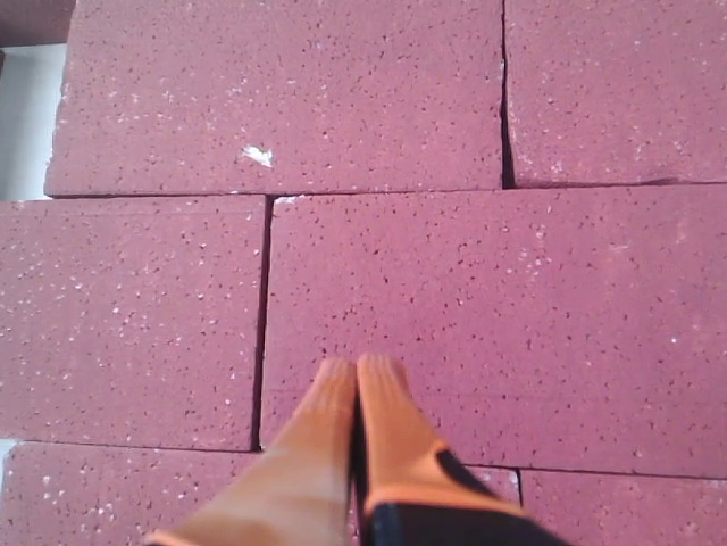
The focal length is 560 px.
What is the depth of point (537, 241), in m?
0.247
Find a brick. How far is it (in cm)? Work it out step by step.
Pixel: (553, 319)
Endpoints: (494, 192), (494, 464)
Size in the image = 464 - 192 = 272 px
Actual size ≈ 11.7 cm
Distance = focal length × actual size / size in the image = 560 × 11.7 / 272 = 24.1 cm
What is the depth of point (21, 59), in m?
0.379
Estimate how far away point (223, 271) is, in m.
0.270
